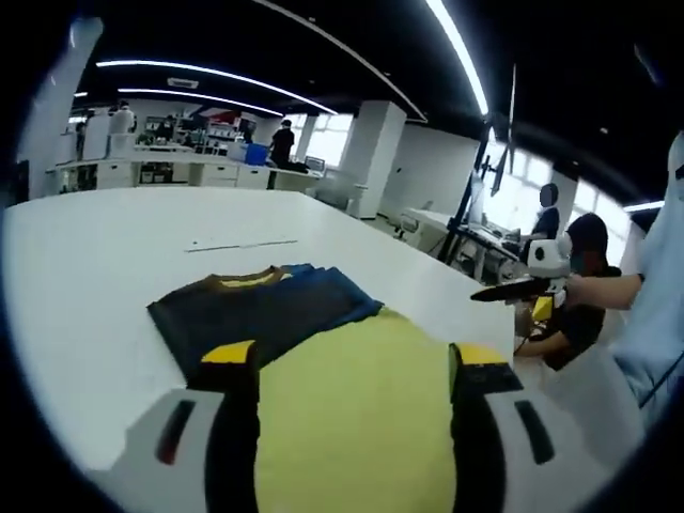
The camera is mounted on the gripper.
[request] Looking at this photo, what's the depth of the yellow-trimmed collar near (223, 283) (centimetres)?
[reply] Maybe 30.7 centimeters.
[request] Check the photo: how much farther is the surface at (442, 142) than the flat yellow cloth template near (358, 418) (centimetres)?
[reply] Approximately 424.8 centimeters.
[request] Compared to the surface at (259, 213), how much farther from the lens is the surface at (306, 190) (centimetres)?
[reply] 223.3 centimeters farther.
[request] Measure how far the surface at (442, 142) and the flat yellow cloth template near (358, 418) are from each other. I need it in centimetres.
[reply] approx 540.2 centimeters
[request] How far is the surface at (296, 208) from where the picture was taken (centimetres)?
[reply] I'd say 88.7 centimeters.
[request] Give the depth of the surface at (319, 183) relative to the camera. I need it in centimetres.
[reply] I'd say 298.2 centimeters.
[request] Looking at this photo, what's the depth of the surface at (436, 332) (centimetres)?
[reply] It's about 36.5 centimeters away.
